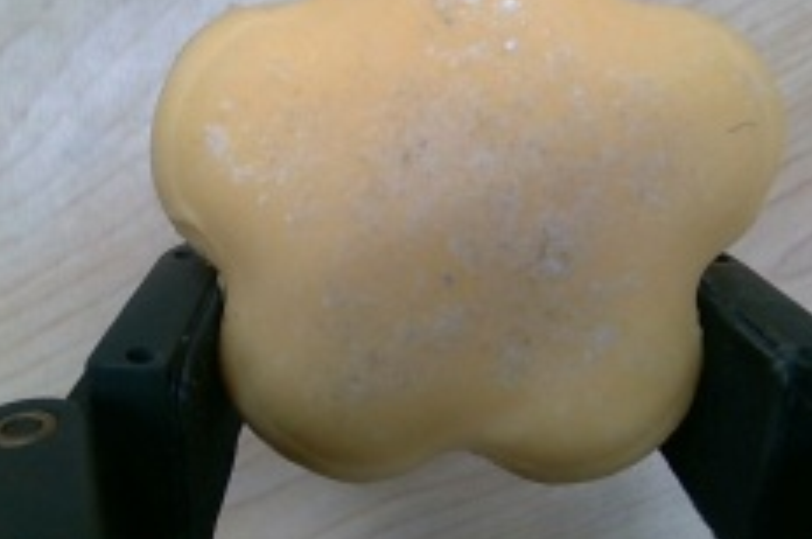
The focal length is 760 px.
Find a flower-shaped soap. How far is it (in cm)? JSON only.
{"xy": [470, 141], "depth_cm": 7.3}
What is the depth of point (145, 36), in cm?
14.2
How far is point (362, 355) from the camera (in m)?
0.077
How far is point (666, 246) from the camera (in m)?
0.077
